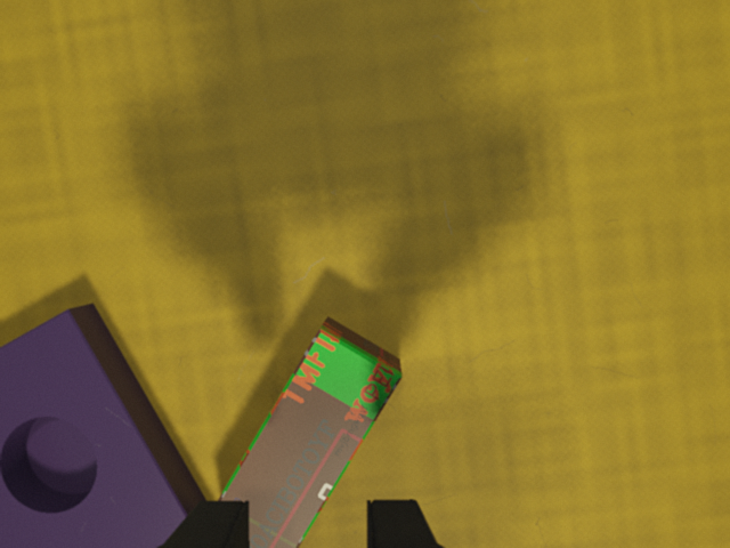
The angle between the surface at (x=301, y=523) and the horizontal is 1 deg.
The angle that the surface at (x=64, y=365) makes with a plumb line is 90 deg.
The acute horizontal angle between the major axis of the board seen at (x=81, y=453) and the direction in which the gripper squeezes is 61 deg.
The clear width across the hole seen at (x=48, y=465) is 2.8 cm.
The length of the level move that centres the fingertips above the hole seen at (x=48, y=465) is 7.9 cm.
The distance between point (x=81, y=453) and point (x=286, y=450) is 7.0 cm.
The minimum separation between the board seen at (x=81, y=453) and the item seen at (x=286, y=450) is 0.4 cm.
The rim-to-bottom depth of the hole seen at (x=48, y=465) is 1.3 cm.
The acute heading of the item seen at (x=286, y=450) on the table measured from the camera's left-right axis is 59 deg.
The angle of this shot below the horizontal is 86 deg.
